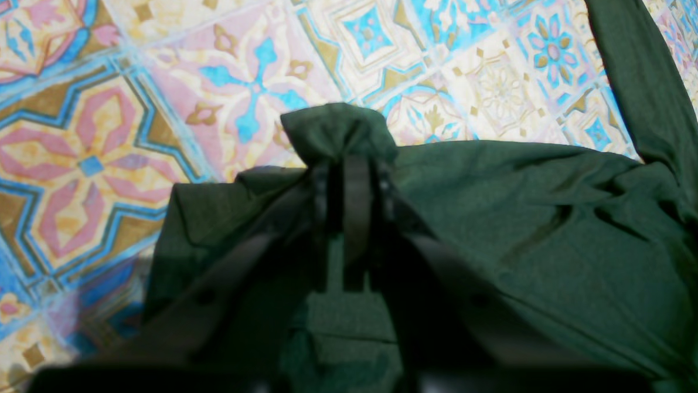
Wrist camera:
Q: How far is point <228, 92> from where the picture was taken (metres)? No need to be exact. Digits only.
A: 0.18
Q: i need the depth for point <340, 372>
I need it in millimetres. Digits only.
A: 166
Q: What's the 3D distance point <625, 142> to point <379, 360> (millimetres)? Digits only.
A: 330
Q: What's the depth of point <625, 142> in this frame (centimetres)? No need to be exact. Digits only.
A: 32
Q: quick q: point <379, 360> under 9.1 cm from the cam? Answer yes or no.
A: No
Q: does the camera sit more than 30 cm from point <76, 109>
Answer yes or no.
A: No
